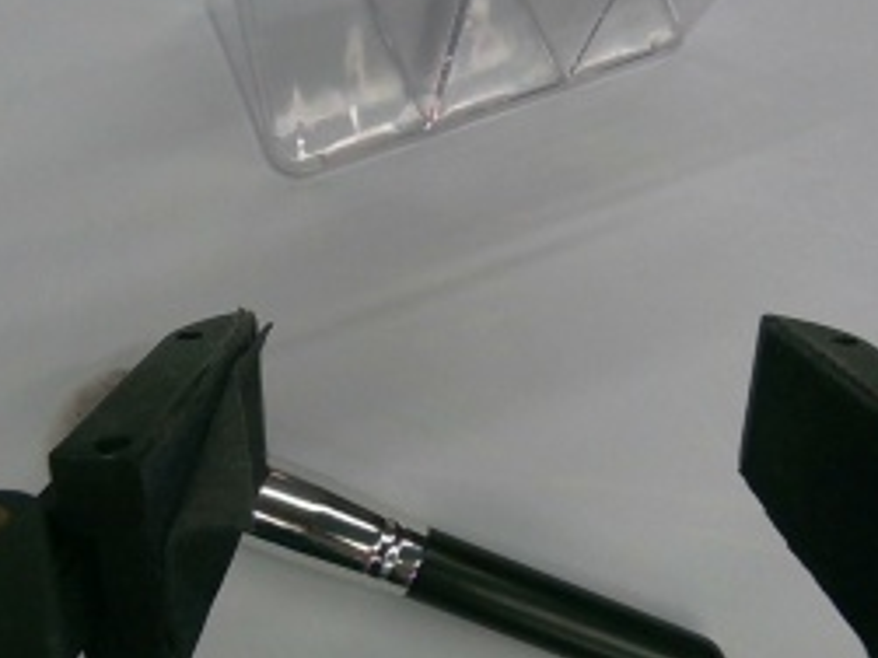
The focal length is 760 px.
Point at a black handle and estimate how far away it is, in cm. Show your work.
Pixel: (480, 586)
Endpoints: (561, 652), (583, 593)
Apparent size = sqrt((583 - 561)^2 + (652 - 593)^2) = 63 px
Real size ≈ 1.4 cm
Depth = focal length * real size / apparent size = 760 * 1.4 / 63 = 16.9 cm
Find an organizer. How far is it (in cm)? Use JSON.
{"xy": [404, 19], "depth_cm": 14.6}
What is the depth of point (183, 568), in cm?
7.4
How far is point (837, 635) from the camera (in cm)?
19.2
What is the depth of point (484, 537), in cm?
18.5
